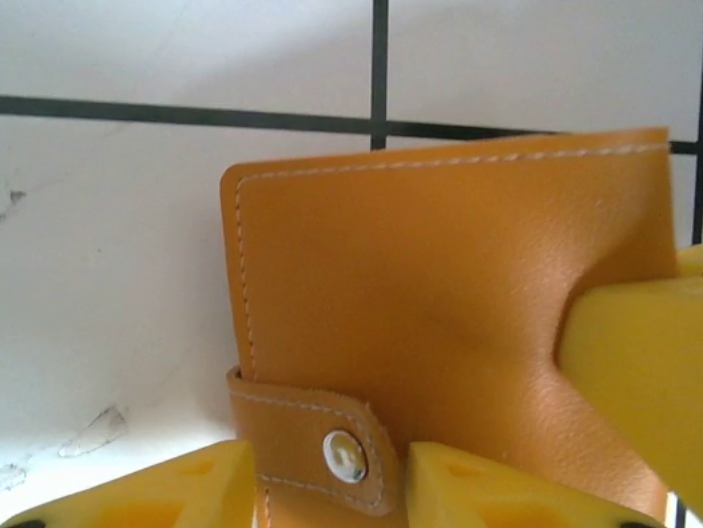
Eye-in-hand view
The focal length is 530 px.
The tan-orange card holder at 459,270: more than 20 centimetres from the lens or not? No.
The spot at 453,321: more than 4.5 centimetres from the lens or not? Yes.
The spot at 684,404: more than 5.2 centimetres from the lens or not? Yes.
